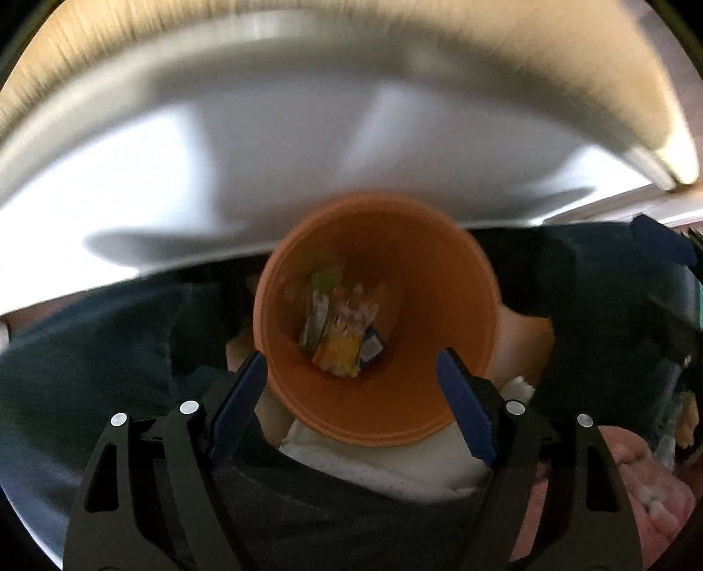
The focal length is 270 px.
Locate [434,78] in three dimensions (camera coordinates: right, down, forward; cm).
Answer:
(4.1, -10.3, 10.0)

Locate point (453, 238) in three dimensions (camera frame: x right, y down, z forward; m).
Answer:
(0.102, -0.048, 0.258)

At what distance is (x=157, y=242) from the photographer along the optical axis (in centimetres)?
24.9

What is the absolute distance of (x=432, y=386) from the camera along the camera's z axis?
0.31m

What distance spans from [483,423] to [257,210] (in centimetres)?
25.0

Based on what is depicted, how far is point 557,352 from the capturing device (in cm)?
24.0

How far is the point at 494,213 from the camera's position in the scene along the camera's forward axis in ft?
1.29

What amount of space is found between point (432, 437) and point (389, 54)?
310 millimetres

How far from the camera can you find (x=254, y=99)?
0.10 metres

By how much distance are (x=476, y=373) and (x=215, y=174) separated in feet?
0.99

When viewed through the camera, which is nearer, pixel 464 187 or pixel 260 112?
pixel 260 112

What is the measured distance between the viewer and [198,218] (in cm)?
22.4

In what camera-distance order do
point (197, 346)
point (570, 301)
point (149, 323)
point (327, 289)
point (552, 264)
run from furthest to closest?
point (327, 289)
point (552, 264)
point (570, 301)
point (197, 346)
point (149, 323)

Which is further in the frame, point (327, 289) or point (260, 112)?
point (327, 289)

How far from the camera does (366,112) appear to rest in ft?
0.42

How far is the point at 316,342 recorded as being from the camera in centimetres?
40.0

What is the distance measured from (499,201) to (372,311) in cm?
26.3

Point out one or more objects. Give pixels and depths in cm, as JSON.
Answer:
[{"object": "white table", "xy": [264, 167], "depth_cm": 17.1}, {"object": "wrappers", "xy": [340, 334], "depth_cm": 41.1}, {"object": "orange bucket", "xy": [438, 280], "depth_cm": 33.1}]
